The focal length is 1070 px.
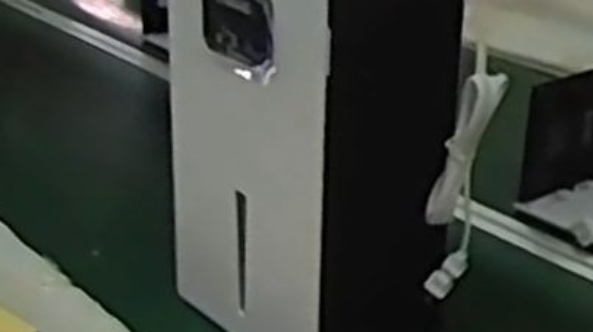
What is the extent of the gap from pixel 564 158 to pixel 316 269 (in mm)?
455

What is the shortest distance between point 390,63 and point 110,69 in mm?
1066

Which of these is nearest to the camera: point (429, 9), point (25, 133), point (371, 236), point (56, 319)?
point (429, 9)

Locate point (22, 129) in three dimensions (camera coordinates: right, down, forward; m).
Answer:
(-0.460, -0.062, 1.761)

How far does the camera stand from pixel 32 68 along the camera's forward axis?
1.733 m

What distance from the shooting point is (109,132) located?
181.0 cm

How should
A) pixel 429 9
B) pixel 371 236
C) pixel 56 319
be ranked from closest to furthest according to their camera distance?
1. pixel 429 9
2. pixel 371 236
3. pixel 56 319

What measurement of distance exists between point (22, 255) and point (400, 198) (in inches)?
16.26

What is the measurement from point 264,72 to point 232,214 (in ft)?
0.535

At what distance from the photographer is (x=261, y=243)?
90.0cm

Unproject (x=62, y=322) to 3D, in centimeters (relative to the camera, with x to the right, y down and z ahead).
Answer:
(-21.1, 14.2, 94.8)

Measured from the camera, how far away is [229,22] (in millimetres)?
840

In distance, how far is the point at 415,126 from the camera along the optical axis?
0.822 metres

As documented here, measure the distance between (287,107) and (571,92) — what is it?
1.564ft

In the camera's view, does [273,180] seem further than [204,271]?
No

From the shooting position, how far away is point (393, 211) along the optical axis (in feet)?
2.809

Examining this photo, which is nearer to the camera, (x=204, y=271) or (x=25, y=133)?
(x=204, y=271)

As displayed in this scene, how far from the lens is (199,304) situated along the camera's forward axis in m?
0.994

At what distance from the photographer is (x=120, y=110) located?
1798 mm

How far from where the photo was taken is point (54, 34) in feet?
5.792

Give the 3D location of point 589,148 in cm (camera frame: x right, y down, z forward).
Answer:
(32.3, -2.0, 122.7)

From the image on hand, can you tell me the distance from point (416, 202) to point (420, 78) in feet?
0.360

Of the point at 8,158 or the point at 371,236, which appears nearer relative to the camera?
the point at 371,236
